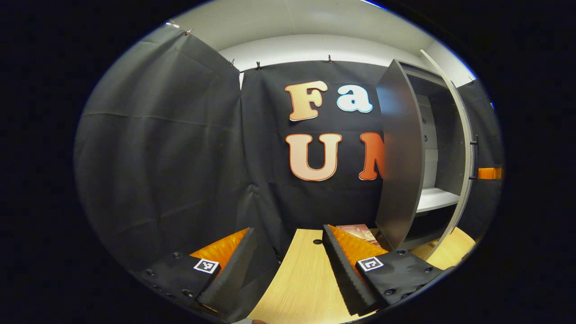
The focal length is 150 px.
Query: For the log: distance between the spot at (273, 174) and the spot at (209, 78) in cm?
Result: roughly 78.9 cm
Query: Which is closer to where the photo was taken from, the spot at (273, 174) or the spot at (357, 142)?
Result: the spot at (357, 142)
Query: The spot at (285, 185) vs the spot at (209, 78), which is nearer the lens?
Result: the spot at (209, 78)
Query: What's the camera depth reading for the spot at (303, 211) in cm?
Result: roughly 89.4 cm
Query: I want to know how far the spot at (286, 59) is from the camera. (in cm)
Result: roughly 89.2 cm
